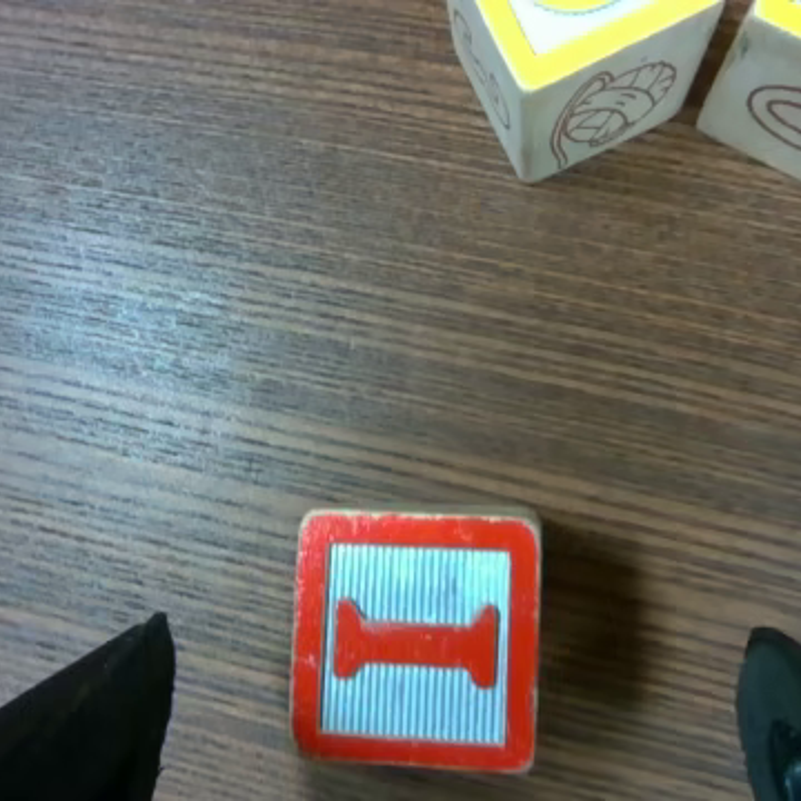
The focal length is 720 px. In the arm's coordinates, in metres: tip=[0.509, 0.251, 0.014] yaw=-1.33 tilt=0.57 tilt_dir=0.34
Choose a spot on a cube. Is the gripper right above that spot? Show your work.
Cube: pixel (414, 579)
Spot straight below the gripper: (454, 663)
Offset right in the image ~ -0.004 m
Offset up in the image ~ 0.012 m
Image right, in the arm's axes = (cos(yaw), sin(yaw)) = (cos(-1.33), sin(-1.33)) = (0.238, -0.971)
Image up, in the arm's axes = (-sin(yaw), cos(yaw)) = (0.971, 0.238)
Move = offset right * image right + offset up * image up = -0.004 * (0.238, -0.971) + 0.012 * (0.971, 0.238) = (0.011, 0.007) m
New position = tip + move = (0.509, 0.251) + (0.011, 0.007) = (0.520, 0.258) m
Distance to move = sqrt(0.011**2 + 0.007**2) = 0.013 m
Lined up (within 0.02 m)? 0.013 < 0.02, so yes
